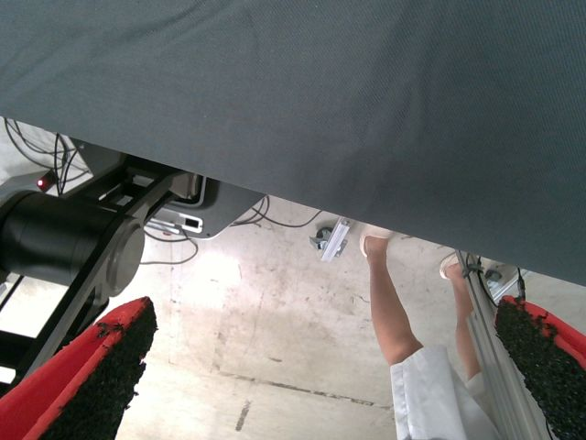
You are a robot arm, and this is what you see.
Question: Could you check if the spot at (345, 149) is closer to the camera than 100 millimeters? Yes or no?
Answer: No.

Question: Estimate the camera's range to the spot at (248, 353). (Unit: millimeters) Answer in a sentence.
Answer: The camera is separated from the spot at (248, 353) by 2103 millimeters.

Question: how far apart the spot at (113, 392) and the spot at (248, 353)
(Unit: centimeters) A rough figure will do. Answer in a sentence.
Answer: The segment joining the spot at (113, 392) and the spot at (248, 353) has a length of 216 centimeters.

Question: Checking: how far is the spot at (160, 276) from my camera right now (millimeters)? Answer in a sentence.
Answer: Seen from the camera, the spot at (160, 276) lies at a depth of 1737 millimeters.

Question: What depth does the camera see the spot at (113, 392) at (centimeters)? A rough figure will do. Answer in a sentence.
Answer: The distance between the lens and the spot at (113, 392) is 8 centimeters.

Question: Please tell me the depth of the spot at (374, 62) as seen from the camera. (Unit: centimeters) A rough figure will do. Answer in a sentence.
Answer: The distance between the lens and the spot at (374, 62) is 17 centimeters.

